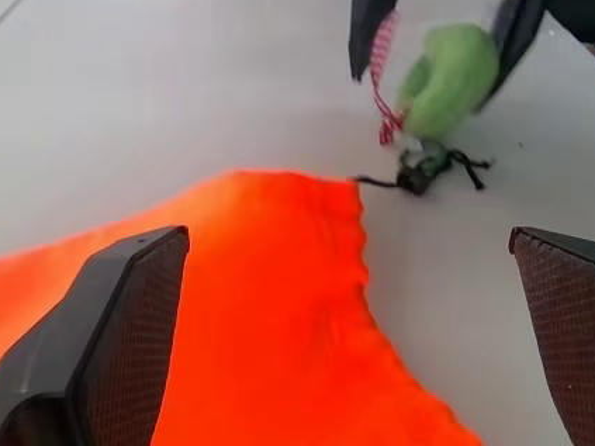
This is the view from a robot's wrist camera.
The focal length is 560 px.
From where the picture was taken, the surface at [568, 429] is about 8 centimeters away.
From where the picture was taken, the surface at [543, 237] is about 10 centimeters away.
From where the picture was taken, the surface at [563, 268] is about 9 centimeters away.
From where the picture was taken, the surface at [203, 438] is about 14 centimeters away.
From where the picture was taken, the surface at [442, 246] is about 21 centimeters away.
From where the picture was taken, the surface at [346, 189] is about 19 centimeters away.
